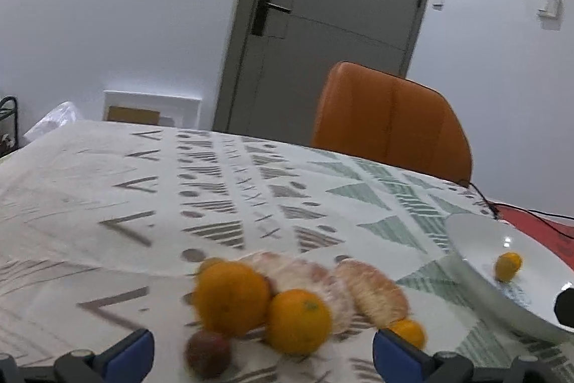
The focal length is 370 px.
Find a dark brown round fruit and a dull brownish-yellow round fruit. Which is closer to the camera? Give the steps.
Dark brown round fruit: pixel (208, 354), depth ≈ 17.9 cm
Dull brownish-yellow round fruit: pixel (231, 295), depth ≈ 19.9 cm
Compare the depths: 17.9 < 19.9
Answer: dark brown round fruit
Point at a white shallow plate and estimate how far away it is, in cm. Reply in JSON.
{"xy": [535, 316], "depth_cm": 23.3}
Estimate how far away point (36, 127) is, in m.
1.355
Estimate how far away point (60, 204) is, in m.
0.286
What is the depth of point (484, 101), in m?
1.170
